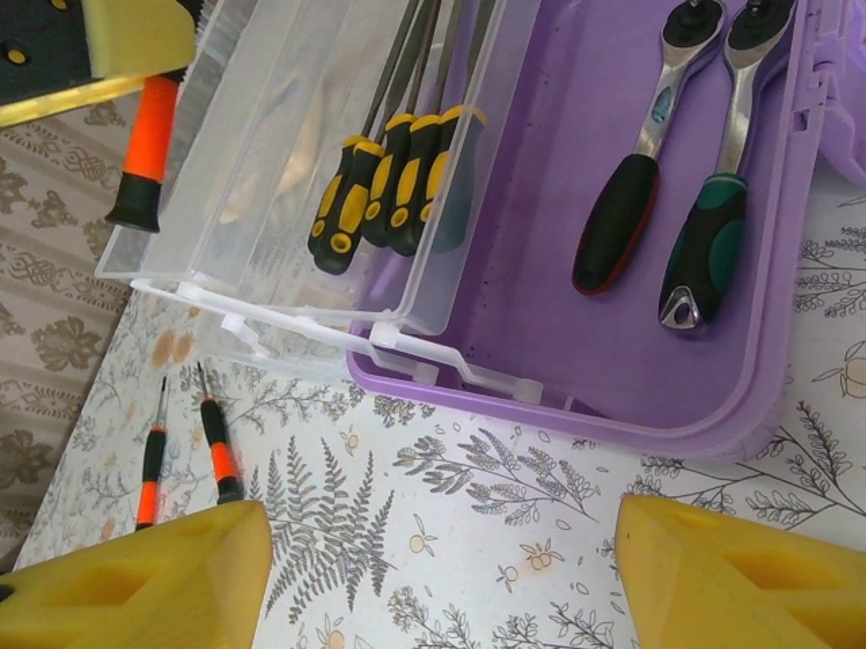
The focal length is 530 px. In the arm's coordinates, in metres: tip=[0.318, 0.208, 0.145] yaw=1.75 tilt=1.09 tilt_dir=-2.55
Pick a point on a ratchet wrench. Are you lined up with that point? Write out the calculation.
Ratchet wrench: pixel (705, 256)
Going straight down, the gripper lands at: (668, 567)
Error right in the picture: about 0.043 m
Error up in the picture: about 0.100 m
Picture right, in the arm's axes = (cos(yaw), sin(yaw)) = (cos(1.75), sin(1.75)) = (-0.178, 0.984)
Picture up, in the arm's axes = (-sin(yaw), cos(yaw)) = (-0.984, -0.178)
Move = error right * picture right + error up * picture up = 0.043 * (-0.178, 0.984) + 0.100 * (-0.984, -0.178) = (-0.106, 0.025) m
Target = tip + move = (0.318, 0.208) + (-0.106, 0.025) = (0.212, 0.233) m
Distance to move = sqrt((-0.106)^2 + 0.025^2) = 0.109 m
Lined up (within 0.02 m)? 0.109 >= 0.02, so no
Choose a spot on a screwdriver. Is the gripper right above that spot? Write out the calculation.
Screwdriver: pixel (211, 413)
Going straight down, the gripper lands at: (668, 567)
Error right in the picture: about -0.296 m
Error up in the picture: about 0.122 m
Picture right, in the arm's axes = (cos(yaw), sin(yaw)) = (cos(1.75), sin(1.75)) = (-0.178, 0.984)
Picture up, in the arm's axes = (-sin(yaw), cos(yaw)) = (-0.984, -0.178)
Move = error right * picture right + error up * picture up = -0.296 * (-0.178, 0.984) + 0.122 * (-0.984, -0.178) = (-0.067, -0.313) m
Target = tip + move = (0.318, 0.208) + (-0.067, -0.313) = (0.251, -0.105) m
Distance to move = sqrt((-0.067)^2 + (-0.313)^2) = 0.320 m
Lined up (within 0.02 m)? 0.320 >= 0.02, so no
